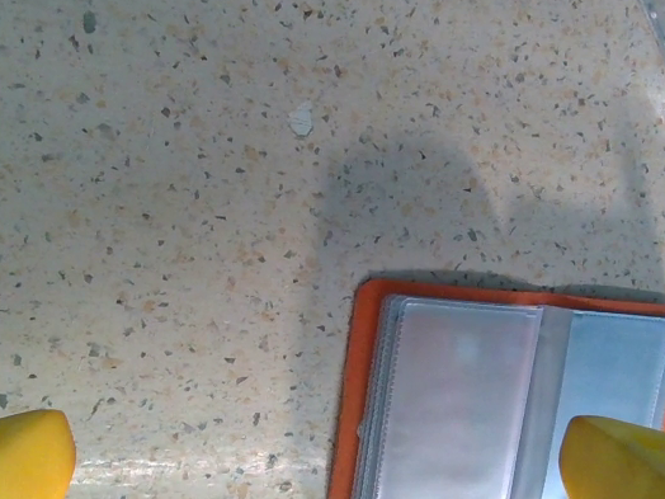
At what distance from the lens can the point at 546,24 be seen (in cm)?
18.0

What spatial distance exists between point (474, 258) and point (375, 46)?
80 mm

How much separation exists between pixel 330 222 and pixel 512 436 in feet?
0.331

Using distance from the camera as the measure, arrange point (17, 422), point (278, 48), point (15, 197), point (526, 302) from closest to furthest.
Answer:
point (17, 422) < point (15, 197) < point (278, 48) < point (526, 302)

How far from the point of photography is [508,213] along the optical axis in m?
0.183

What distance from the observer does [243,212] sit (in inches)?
5.86

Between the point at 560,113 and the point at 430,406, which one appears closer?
the point at 430,406

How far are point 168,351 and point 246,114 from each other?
2.92 inches

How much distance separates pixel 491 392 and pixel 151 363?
114 mm

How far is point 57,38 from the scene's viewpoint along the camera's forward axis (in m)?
0.127

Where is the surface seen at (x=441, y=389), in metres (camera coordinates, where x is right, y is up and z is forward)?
(0.036, -0.047, 0.166)

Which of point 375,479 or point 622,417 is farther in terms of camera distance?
point 622,417

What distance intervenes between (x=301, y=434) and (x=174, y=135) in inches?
4.06

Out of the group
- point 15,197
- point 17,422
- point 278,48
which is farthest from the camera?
point 278,48

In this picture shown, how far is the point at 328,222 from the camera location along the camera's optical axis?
159mm

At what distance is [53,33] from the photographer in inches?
4.98

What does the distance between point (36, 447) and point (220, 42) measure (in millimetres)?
113

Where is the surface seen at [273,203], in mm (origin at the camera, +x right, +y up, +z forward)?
(-18, 14, 152)

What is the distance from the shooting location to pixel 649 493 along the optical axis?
0.072 m

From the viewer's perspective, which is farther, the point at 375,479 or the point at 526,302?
the point at 526,302

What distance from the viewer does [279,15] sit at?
14.7cm

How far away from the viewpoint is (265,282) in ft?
0.503

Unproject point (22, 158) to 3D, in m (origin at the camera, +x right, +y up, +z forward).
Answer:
(-0.082, 0.024, 0.127)
